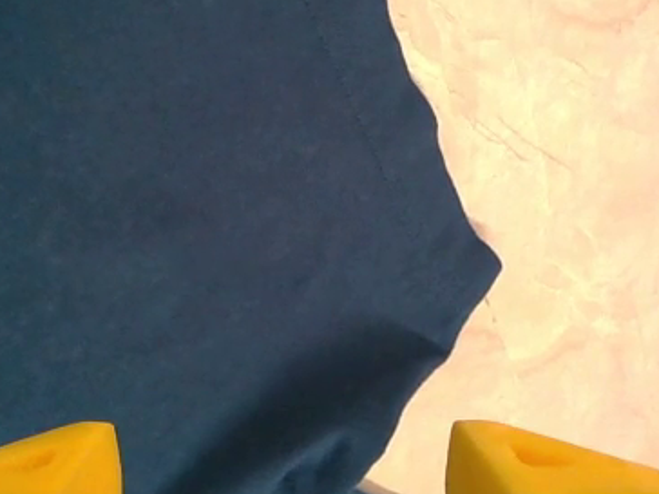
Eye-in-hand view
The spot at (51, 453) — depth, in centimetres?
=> 8.0
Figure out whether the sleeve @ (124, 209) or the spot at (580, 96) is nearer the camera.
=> sleeve @ (124, 209)
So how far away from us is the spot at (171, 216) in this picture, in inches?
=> 7.2
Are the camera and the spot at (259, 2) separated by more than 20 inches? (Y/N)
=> N
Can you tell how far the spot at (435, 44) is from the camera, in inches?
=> 9.0
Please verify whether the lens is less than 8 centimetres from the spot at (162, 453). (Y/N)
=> N
